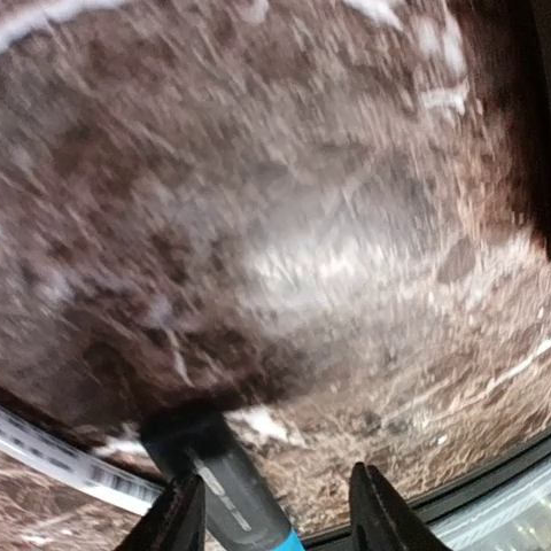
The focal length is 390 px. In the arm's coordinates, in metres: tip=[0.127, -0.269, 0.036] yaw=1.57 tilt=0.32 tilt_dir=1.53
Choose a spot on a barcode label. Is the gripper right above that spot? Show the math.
Barcode label: pixel (15, 436)
Where the gripper would land: (250, 419)
Error right in the picture ≈ -0.068 m
Error up in the picture ≈ 0.015 m (as if seen from straight overhead; perspective puts the point's pixel below the landing spot)
Picture right, in the arm's axes = (cos(yaw), sin(yaw)) = (cos(1.57), sin(1.57)) = (0.001, 1.000)
Picture up, in the arm's axes = (-sin(yaw), cos(yaw)) = (-1.000, 0.001)
Move = error right * picture right + error up * picture up = -0.068 * (0.001, 1.000) + 0.015 * (-1.000, 0.001) = (-0.015, -0.068) m
New position = tip + move = (0.127, -0.269) + (-0.015, -0.068) = (0.112, -0.337) m
Distance to move = sqrt((-0.015)^2 + (-0.068)^2) = 0.070 m
Lined up (within 0.02 m)? 0.070 >= 0.02, so no
